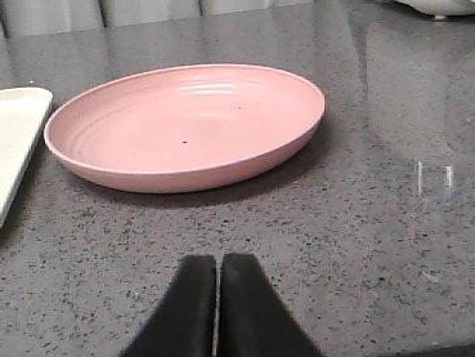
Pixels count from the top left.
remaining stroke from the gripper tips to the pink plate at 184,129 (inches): 14
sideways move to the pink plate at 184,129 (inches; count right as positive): -1
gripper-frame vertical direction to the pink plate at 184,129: down
